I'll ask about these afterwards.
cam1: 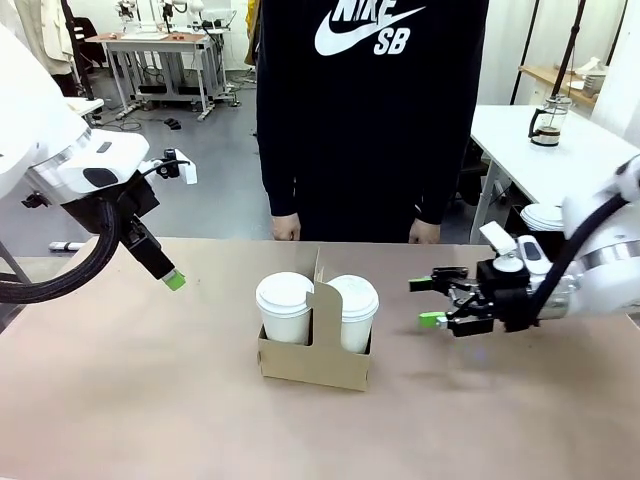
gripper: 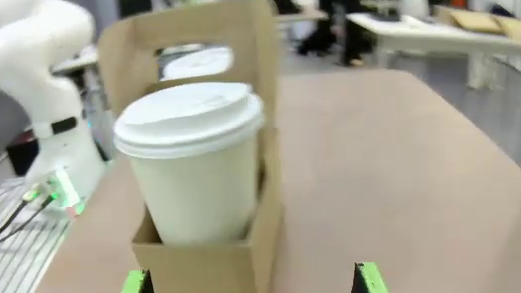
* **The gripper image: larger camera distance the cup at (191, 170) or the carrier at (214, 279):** carrier
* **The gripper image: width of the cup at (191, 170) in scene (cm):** 7.4
